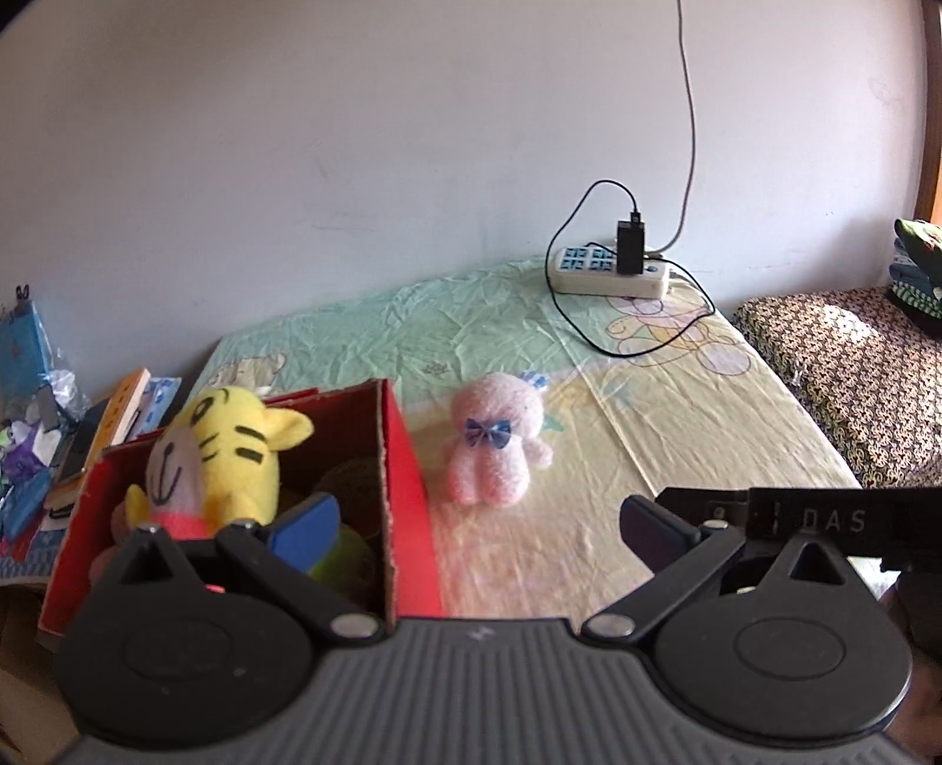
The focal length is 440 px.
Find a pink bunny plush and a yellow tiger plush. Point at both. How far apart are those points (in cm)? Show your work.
Pink bunny plush: pixel (495, 412), depth ≈ 36.2 cm
Yellow tiger plush: pixel (214, 461), depth ≈ 19.7 cm
Gap across the image ≈ 15.2 cm
Depth gap = 36.2 − 19.7 = 16.5 cm
Total distance = √(gap across the image² + depth gap²) = √(15.2² + 16.5²) = 22.4 cm
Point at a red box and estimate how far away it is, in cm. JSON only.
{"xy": [358, 421], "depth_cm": 31.6}
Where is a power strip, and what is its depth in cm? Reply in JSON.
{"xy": [577, 269], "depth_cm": 58.4}
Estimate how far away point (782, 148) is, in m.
0.601
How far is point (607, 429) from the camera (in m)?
0.408
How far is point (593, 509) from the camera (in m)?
0.342
